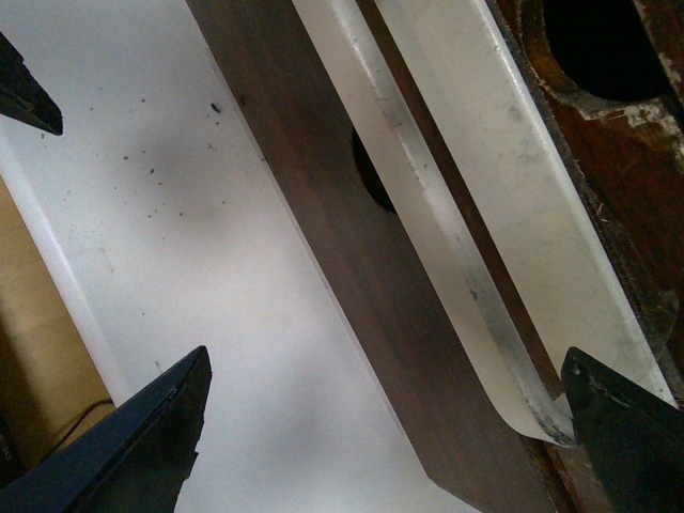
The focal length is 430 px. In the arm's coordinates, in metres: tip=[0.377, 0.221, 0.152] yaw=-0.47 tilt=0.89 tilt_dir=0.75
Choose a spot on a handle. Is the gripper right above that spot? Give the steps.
Handle: pixel (428, 214)
Where the gripper would land: (244, 372)
Gap right in the picture: about 0.004 m
Gap up in the picture: about 0.031 m
Picture right, in the arm's axes = (cos(yaw), sin(yaw)) = (cos(-0.47), sin(-0.47)) = (0.892, -0.453)
Picture up, in the arm's axes = (-sin(yaw), cos(yaw)) = (0.453, 0.892)
Move = gap right * picture right + gap up * picture up = 0.004 * (0.892, -0.453) + 0.031 * (0.453, 0.892) = (0.018, 0.026) m
Target = tip + move = (0.377, 0.221) + (0.018, 0.026) = (0.395, 0.247) m
Length of the move = sqrt(0.018^2 + 0.026^2) = 0.032 m
Lined up (within 0.02 m)? 0.032 >= 0.02, so no
